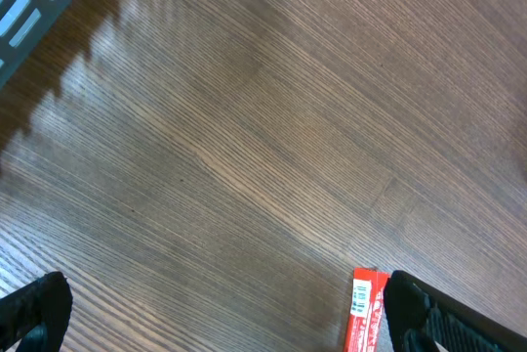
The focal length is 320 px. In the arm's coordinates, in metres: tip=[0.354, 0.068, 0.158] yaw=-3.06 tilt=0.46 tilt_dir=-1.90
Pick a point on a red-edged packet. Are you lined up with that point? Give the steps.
Red-edged packet: at (370, 280)
Where the gripper would land: (187, 210)
Gap right in the picture ≈ 0.174 m
Gap up in the picture ≈ -0.069 m
Picture right, in the arm's axes = (cos(yaw), sin(yaw)) = (cos(-3.06), sin(-3.06)) = (-0.997, -0.082)
Picture up, in the arm's axes = (-sin(yaw), cos(yaw)) = (0.082, -0.997)
Move = gap right · picture right + gap up · picture up = 0.174 · (-0.997, -0.082) + (-0.069) · (0.082, -0.997) = (-0.179, 0.055) m
Target = tip + move = (0.354, 0.068) + (-0.179, 0.055) = (0.175, 0.123) m
Length of the move = √((-0.179)² + 0.055²) = 0.187 m
Lined up (within 0.02 m)? 0.187 ≥ 0.02, so no
